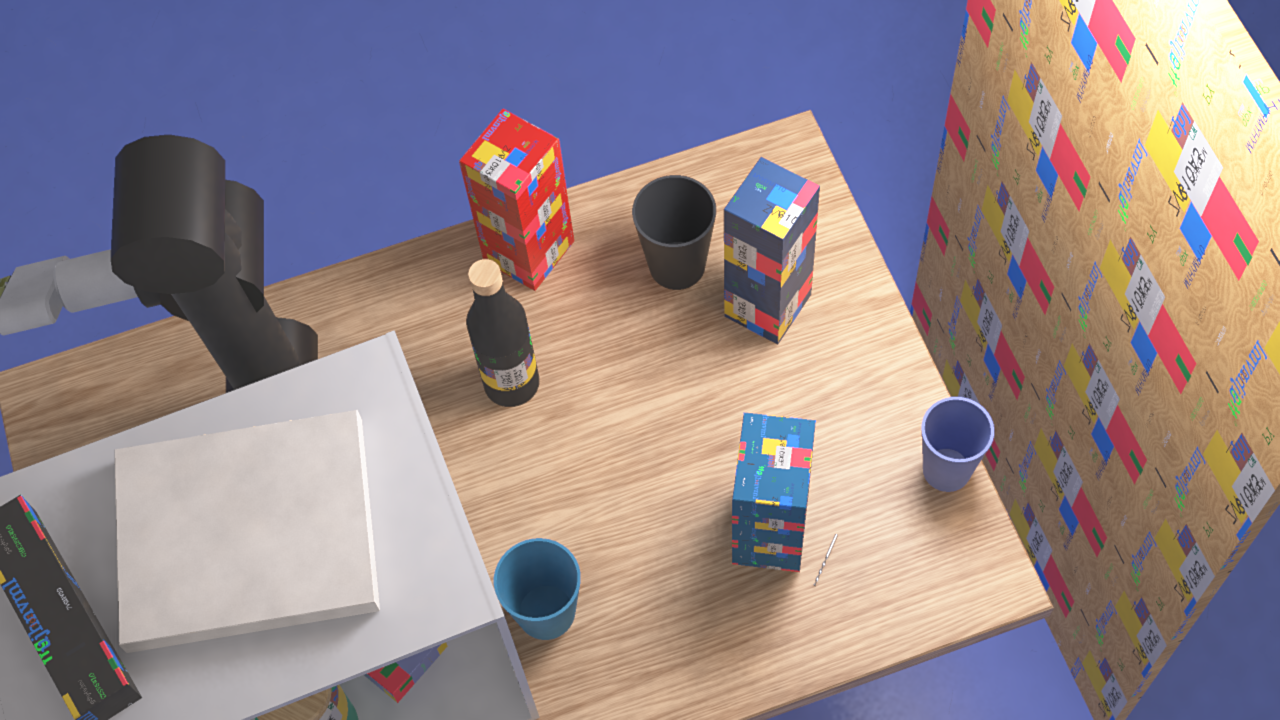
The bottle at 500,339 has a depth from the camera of 5.7 ft.
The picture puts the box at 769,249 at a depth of 5.7 ft.
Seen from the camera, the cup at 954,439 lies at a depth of 5.9 ft.
